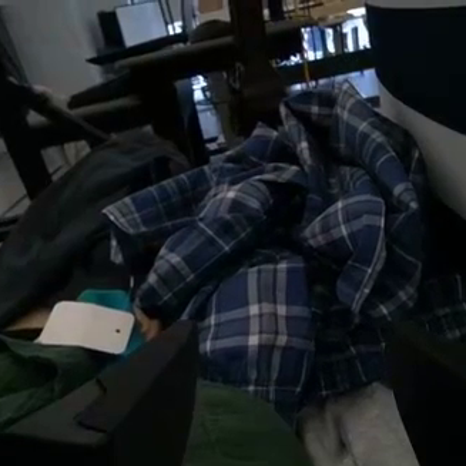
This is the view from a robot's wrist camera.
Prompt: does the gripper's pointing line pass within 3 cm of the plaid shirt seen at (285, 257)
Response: no

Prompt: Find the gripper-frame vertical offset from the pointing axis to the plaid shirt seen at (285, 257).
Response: down 4.5 cm

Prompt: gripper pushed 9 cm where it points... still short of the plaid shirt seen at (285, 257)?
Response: yes

